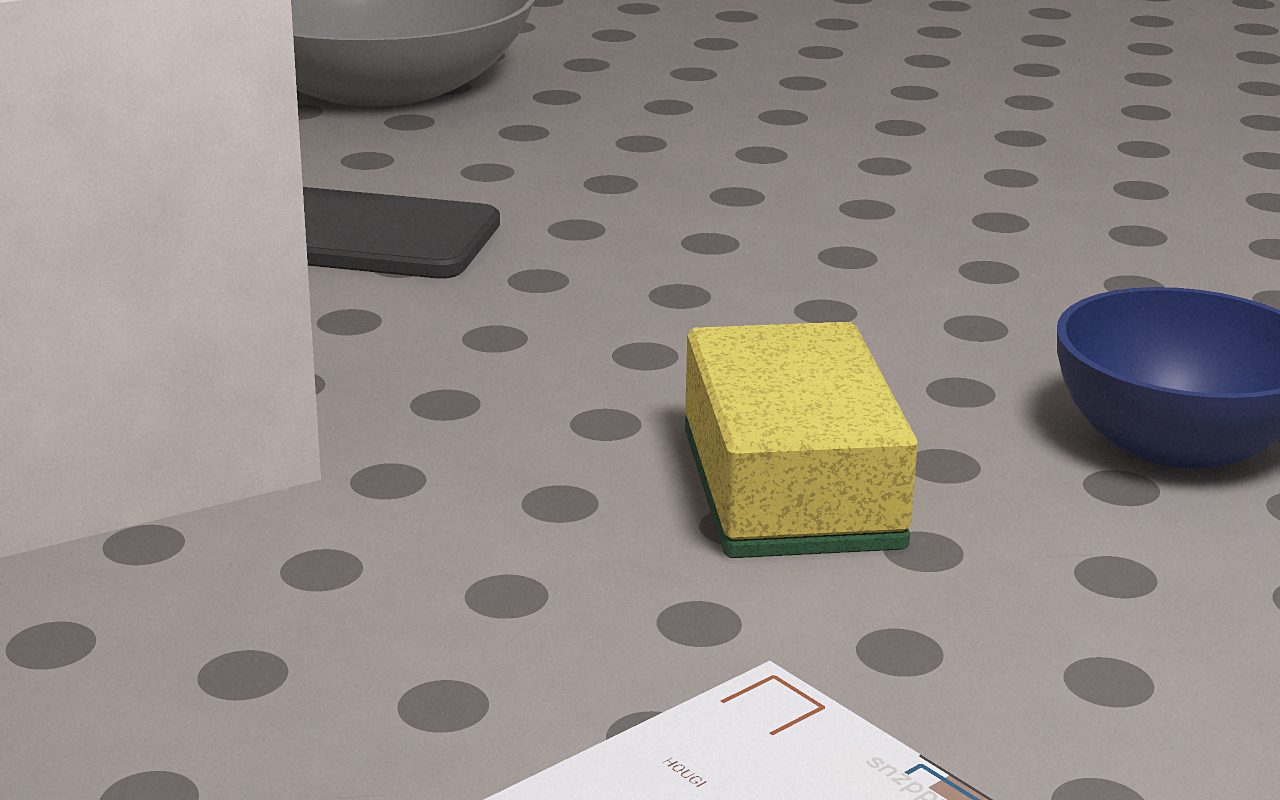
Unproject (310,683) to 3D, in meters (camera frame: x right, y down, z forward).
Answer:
(-0.091, 0.079, 0.564)

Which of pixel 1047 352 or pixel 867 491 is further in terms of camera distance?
pixel 1047 352

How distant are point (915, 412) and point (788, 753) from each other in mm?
285

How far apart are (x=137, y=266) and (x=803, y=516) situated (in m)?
0.215

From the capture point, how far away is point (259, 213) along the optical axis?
0.621 metres

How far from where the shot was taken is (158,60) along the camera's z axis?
0.586m

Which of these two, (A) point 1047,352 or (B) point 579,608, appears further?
(A) point 1047,352

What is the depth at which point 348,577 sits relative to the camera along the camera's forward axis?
2.017 ft

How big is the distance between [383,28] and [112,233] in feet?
1.717

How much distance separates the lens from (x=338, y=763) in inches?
20.90

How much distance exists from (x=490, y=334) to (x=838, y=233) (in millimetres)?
180

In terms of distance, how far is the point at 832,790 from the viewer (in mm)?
441

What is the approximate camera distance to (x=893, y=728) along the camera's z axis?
548 millimetres

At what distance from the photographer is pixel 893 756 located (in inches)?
17.80

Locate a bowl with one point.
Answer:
[1179,358]

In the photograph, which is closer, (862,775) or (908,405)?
(862,775)

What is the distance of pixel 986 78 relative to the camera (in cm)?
108.0

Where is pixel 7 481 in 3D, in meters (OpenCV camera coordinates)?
(-0.191, 0.025, 0.614)
